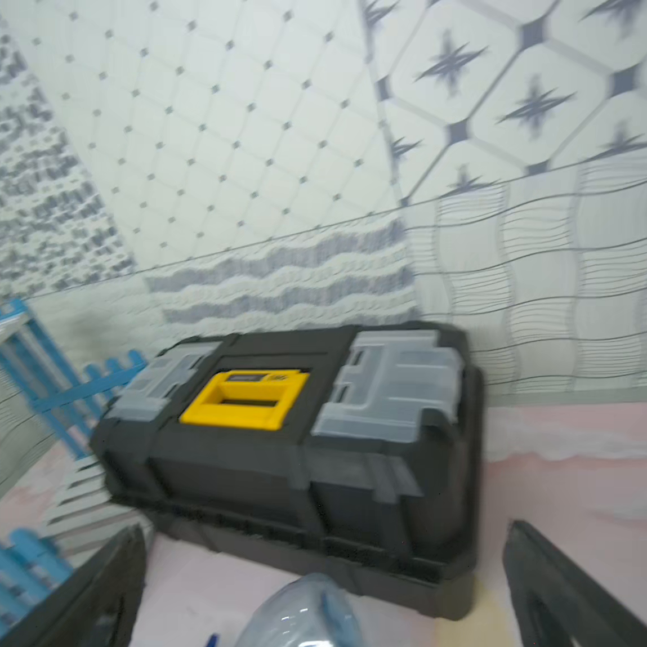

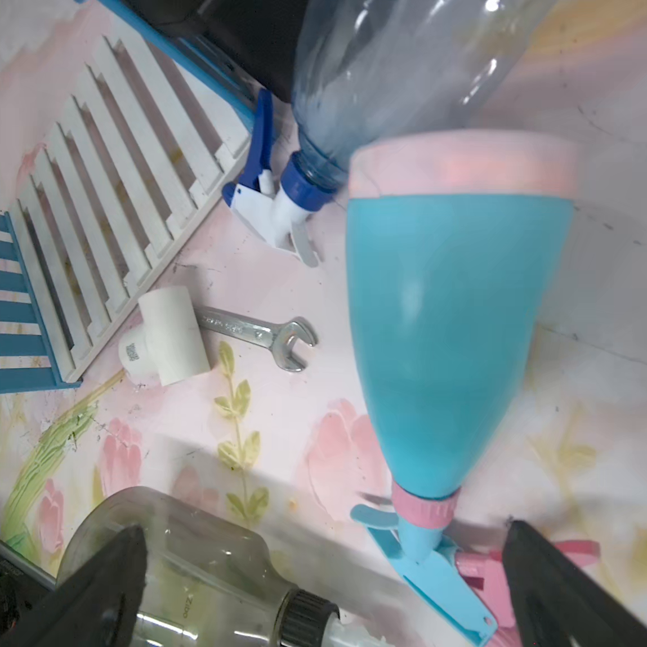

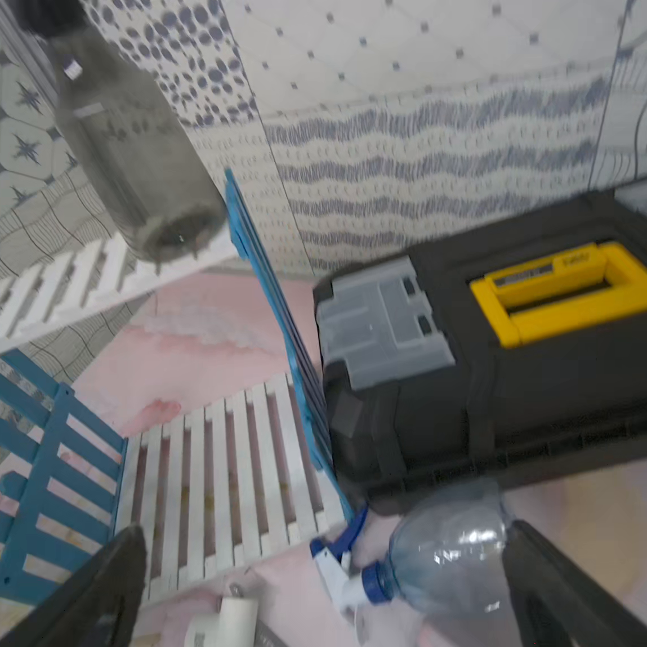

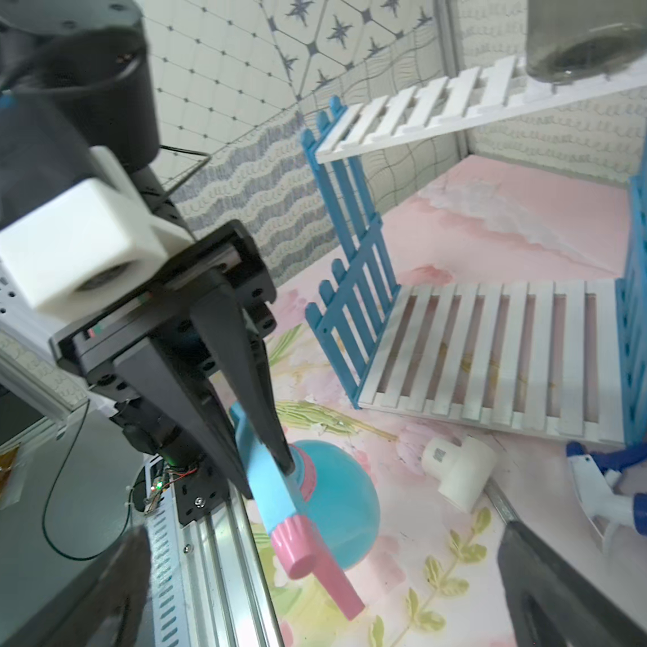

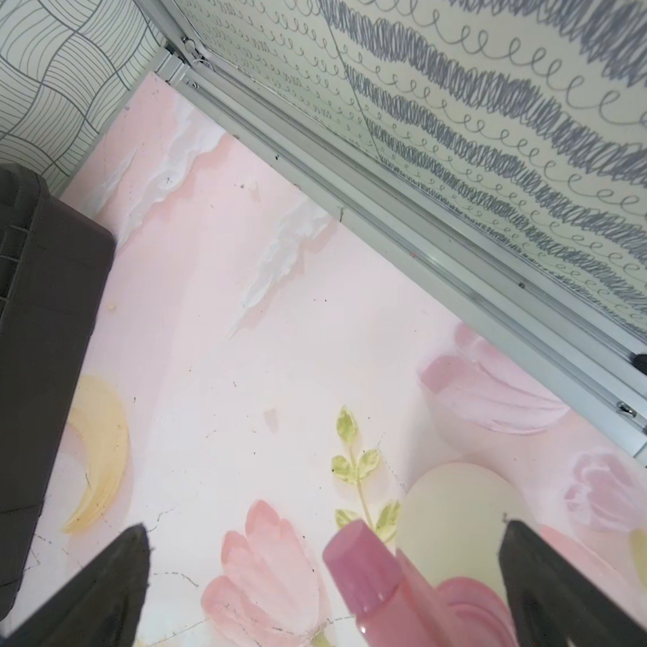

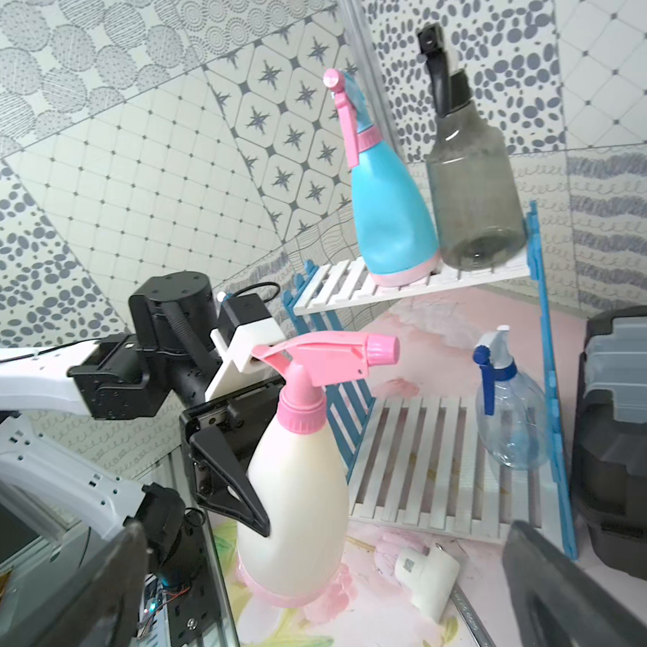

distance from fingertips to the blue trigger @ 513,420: 0.416 m
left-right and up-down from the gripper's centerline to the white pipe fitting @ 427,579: Right: 0.114 m / down: 0.323 m
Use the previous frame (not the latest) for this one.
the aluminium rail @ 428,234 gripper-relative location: Right: 0.092 m / up: 0.009 m / forward: 0.271 m
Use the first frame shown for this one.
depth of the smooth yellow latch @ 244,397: 0.384 m
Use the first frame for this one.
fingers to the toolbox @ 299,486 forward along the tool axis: 0.132 m
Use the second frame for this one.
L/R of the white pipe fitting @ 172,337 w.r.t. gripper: Left
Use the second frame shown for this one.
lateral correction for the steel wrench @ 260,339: Left: 0.043 m
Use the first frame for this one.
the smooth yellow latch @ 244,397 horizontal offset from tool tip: Left: 0.080 m
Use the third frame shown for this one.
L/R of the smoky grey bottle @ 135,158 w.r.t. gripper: Left
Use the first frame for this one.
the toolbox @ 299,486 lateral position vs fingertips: Left: 0.017 m
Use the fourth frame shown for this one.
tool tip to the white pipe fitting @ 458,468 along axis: 0.212 m
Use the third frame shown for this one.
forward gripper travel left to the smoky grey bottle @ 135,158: 0.208 m
